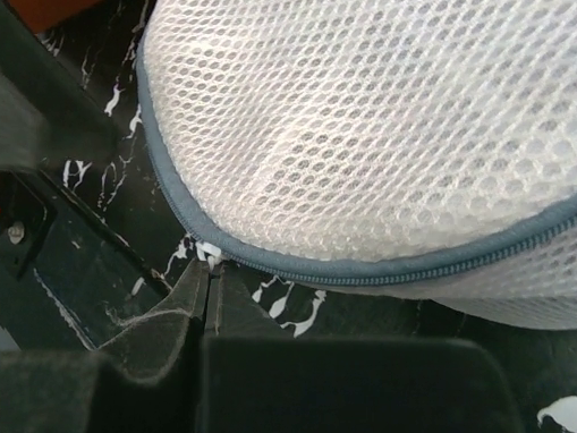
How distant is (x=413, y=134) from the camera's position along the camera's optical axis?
11.8cm

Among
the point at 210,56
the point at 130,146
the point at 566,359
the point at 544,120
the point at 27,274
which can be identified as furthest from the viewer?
the point at 27,274

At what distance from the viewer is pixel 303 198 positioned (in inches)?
4.90

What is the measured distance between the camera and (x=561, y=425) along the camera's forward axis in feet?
0.685

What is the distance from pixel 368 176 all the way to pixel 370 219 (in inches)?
0.43

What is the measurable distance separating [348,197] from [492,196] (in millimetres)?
31

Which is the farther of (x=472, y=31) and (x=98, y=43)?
(x=98, y=43)

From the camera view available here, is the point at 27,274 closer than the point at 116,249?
No

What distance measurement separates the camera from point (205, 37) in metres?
0.165

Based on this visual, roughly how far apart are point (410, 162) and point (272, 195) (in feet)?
0.116

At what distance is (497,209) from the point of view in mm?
104

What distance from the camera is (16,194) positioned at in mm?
407

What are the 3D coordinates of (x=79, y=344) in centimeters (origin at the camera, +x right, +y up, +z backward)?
(-15.2, -9.3, -34.3)

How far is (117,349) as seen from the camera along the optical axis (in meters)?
0.077

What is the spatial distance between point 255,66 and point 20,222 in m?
0.329

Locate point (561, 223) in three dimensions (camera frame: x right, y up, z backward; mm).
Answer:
(52, -1, -100)

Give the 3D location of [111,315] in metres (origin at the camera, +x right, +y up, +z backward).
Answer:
(-0.125, -0.070, -0.335)

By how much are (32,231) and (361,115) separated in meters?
0.350

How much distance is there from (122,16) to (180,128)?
0.916 ft

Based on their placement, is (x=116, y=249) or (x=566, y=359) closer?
(x=566, y=359)

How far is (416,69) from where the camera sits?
12.3 cm

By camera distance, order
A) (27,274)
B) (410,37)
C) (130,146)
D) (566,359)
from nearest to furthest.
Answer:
(410,37) → (566,359) → (130,146) → (27,274)

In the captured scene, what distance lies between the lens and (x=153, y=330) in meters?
0.087
